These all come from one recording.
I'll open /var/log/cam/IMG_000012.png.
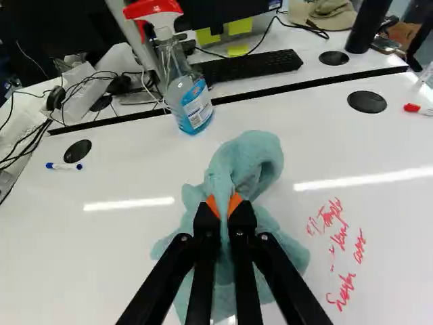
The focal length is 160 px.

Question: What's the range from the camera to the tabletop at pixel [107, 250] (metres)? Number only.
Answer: 0.31

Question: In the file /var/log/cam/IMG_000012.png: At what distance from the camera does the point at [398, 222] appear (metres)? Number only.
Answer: 0.27

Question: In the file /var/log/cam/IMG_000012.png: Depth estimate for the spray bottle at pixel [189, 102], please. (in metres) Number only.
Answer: 0.37

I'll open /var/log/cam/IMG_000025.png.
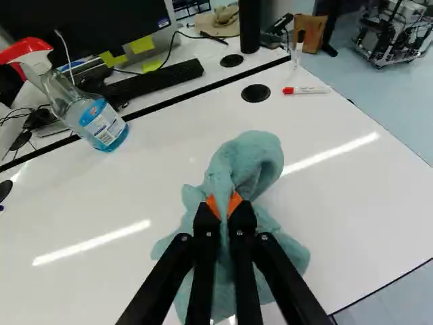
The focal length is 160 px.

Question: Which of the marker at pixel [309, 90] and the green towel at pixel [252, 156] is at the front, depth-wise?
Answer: green towel

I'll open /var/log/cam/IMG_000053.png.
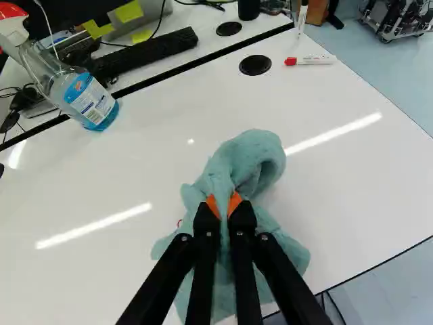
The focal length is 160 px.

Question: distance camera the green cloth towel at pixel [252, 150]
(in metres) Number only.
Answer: 0.19

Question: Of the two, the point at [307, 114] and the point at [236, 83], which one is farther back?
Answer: point at [236, 83]

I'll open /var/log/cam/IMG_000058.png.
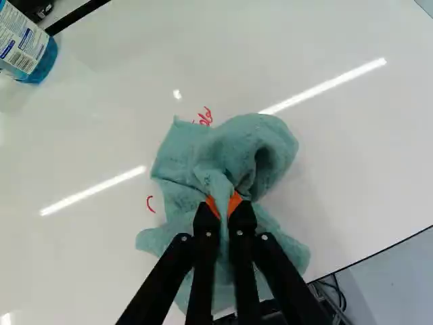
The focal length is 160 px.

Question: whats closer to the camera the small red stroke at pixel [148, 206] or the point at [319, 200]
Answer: point at [319, 200]

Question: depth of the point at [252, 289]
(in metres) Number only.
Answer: 0.09

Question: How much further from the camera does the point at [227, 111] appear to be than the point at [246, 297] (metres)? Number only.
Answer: 0.15

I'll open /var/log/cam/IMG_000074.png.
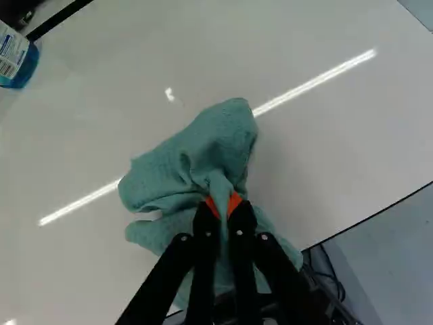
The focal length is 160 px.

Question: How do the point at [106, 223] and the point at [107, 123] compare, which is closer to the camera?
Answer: point at [106, 223]

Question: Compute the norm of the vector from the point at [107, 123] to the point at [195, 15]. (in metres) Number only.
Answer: 0.24

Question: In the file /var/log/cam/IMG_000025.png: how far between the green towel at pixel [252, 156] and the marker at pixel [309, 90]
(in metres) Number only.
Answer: 0.40

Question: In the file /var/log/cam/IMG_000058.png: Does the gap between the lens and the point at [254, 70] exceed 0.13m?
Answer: Yes

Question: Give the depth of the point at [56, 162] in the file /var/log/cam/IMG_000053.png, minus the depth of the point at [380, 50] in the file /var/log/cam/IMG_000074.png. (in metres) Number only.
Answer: 0.19

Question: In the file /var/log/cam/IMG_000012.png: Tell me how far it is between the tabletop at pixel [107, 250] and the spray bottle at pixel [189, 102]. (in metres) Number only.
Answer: 0.35

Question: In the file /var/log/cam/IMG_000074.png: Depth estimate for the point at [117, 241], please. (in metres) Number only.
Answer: 0.22

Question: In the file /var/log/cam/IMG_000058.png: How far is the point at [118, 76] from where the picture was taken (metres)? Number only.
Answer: 0.28

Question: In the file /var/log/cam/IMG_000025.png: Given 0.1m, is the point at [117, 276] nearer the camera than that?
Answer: No

